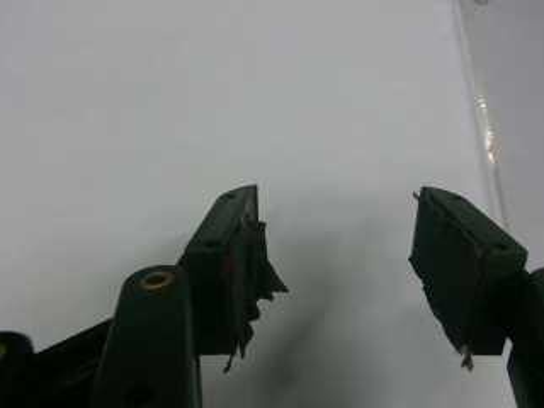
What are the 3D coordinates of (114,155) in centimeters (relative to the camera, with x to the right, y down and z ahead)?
(-6.7, -2.1, 16.3)

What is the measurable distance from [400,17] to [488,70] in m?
0.060

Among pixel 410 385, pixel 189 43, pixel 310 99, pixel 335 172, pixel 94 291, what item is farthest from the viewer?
pixel 189 43

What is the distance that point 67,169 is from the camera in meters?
0.160

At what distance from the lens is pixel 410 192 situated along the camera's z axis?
0.484ft

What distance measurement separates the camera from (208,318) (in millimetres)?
77

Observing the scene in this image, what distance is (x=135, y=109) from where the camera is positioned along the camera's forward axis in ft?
0.580

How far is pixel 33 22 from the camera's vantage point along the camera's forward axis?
21.3 centimetres

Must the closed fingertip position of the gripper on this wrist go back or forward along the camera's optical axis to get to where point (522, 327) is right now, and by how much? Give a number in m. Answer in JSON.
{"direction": "back", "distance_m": 0.046}

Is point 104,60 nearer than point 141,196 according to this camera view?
No

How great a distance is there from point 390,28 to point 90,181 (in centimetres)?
17.5

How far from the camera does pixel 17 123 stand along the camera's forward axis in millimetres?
174

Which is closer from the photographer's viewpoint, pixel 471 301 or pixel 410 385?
pixel 471 301

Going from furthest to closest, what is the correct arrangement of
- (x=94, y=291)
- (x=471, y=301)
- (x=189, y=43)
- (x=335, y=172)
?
(x=189, y=43), (x=335, y=172), (x=94, y=291), (x=471, y=301)

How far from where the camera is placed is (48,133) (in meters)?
0.170

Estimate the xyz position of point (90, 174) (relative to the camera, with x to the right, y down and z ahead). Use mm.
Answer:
(-74, -12, 158)

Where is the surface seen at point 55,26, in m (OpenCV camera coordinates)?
(-0.118, -0.098, 0.211)

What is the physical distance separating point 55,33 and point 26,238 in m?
0.127

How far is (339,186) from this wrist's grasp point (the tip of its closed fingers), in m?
0.042

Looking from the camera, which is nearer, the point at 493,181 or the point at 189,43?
the point at 493,181

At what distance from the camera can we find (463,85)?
0.585 feet

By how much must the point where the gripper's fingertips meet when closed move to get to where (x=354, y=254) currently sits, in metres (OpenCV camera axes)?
(0.010, 0.012, 0.023)

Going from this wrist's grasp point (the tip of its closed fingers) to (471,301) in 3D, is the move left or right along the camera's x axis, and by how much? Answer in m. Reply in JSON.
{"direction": "right", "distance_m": 0.020}

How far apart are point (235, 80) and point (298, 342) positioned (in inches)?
5.04

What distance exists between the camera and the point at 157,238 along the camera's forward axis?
141 millimetres

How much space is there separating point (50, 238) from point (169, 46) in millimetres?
116

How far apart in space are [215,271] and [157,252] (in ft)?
0.232
